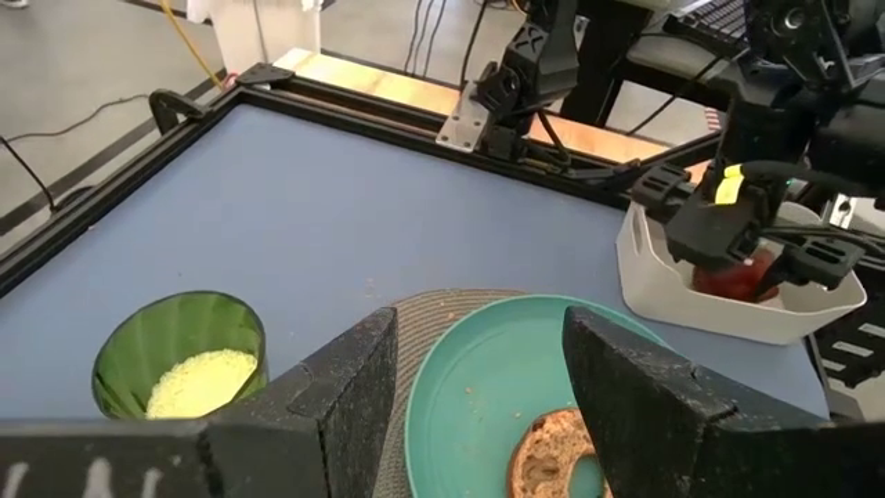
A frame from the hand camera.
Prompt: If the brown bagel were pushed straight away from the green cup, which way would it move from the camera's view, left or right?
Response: right

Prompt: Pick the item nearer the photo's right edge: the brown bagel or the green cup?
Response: the brown bagel

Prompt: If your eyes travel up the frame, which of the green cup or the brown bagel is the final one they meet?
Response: the green cup

